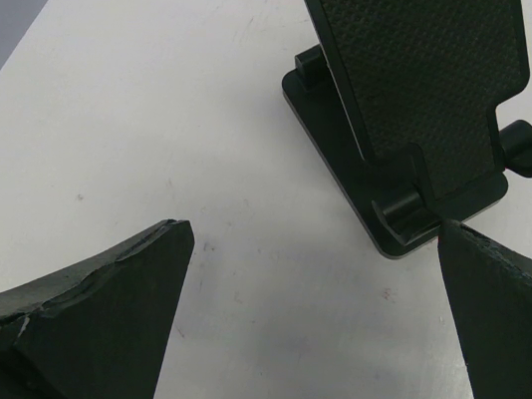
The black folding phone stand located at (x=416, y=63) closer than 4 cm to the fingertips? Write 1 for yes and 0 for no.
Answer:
0
